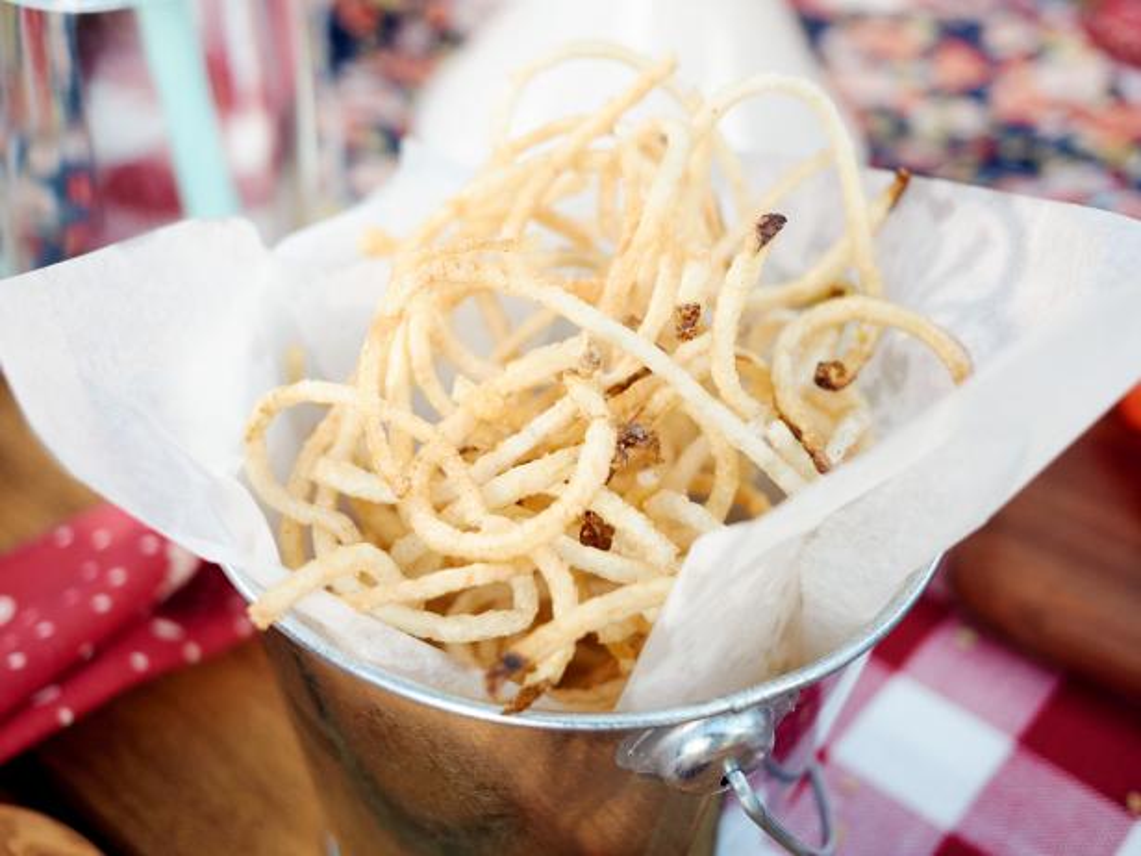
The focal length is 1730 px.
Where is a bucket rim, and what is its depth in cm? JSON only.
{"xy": [606, 721], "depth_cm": 27.7}
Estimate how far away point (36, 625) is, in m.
0.382
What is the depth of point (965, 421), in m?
0.276
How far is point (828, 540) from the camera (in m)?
0.310
